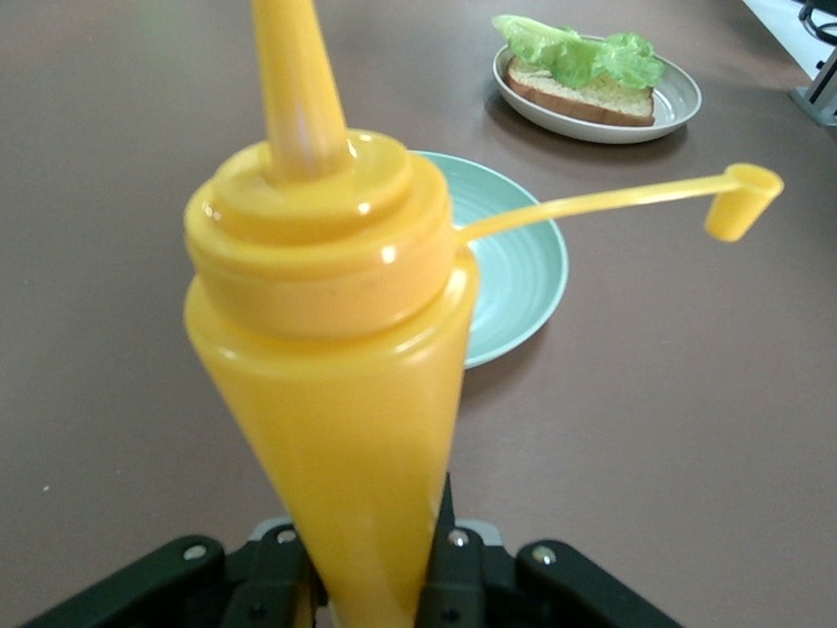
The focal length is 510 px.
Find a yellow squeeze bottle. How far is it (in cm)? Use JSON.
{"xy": [332, 293], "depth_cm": 6.2}
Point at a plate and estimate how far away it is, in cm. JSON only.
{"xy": [521, 261], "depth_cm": 33.0}
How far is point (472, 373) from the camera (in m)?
0.28
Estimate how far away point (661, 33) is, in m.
0.63
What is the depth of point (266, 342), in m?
0.07
